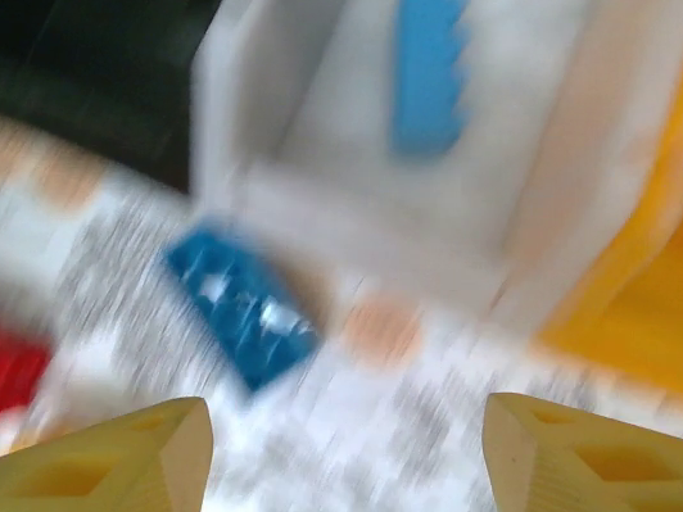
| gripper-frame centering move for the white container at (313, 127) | left 1.2 cm, up 2.1 cm |
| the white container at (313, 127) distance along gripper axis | 13.8 cm |
